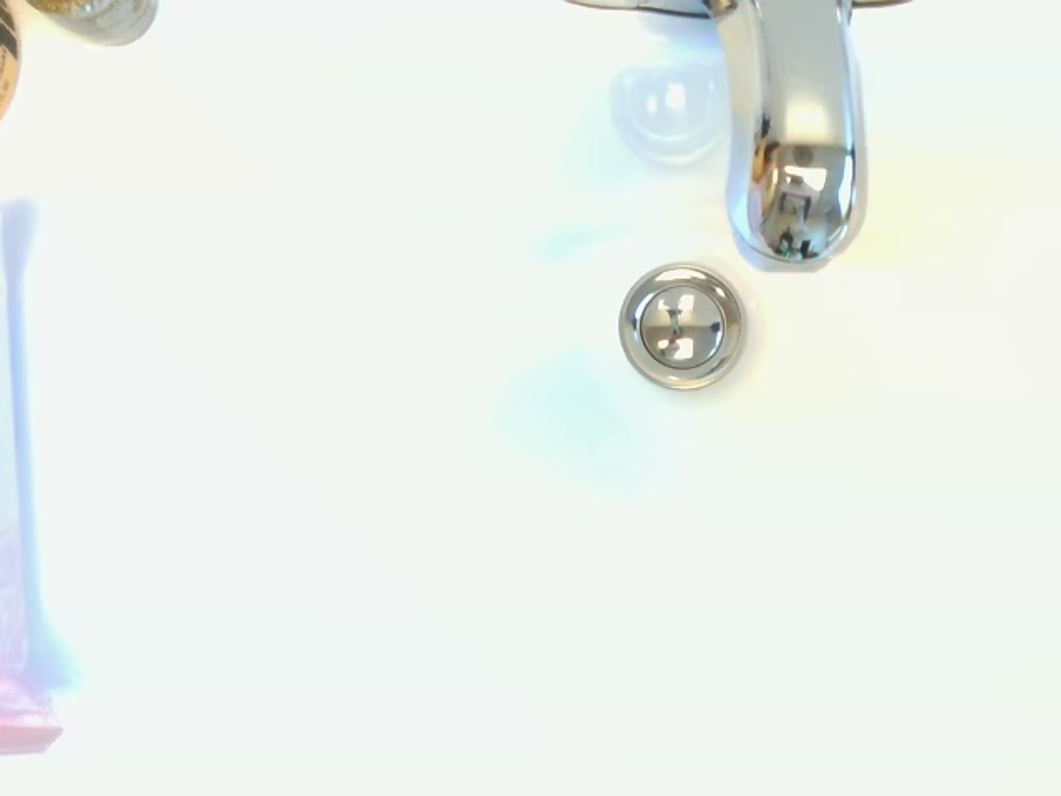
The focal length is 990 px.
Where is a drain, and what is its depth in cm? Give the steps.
Pixel: (680, 325)
Endpoints: (619, 328), (743, 328)
Size in pixels = 743 - 619 = 124 px
True size ≈ 5.8 cm
Distance = focal length × true size / size in pixels = 990 × 5.8 / 124 = 46.3 cm
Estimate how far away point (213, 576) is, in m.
0.477
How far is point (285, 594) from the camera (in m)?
0.474
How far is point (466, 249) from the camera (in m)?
0.486
